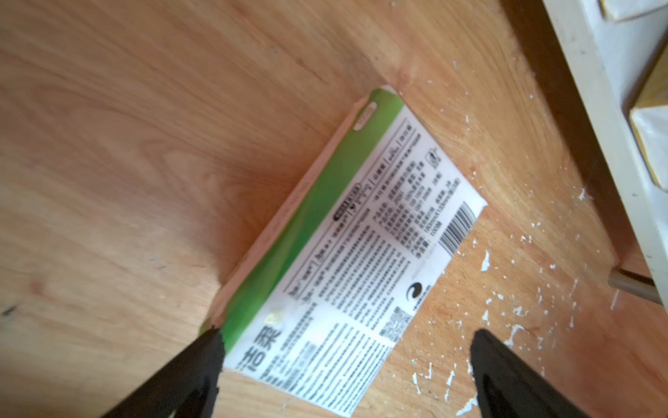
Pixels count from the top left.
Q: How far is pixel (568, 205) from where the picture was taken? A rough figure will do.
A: 25 centimetres
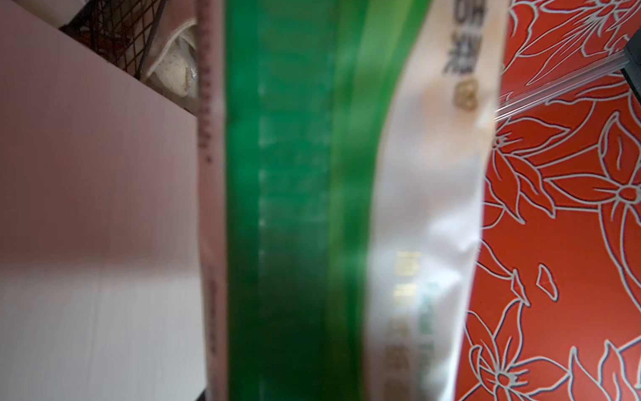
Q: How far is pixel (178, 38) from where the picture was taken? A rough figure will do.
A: 23 centimetres
